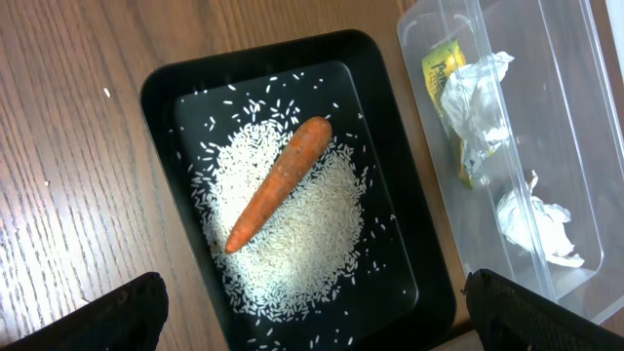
- I need to point straight at the black tray at (393, 315). How much left/right, how much up/down?
- 7.6 cm right and 17.9 cm down in the gripper frame.
- Please say distance from gripper finger tip until the carrot at (306, 146).
- Close to 16.5 cm.
- Forward distance along the tool axis, fingertips to the black tray at (393, 315)?
- 14.1 cm forward.
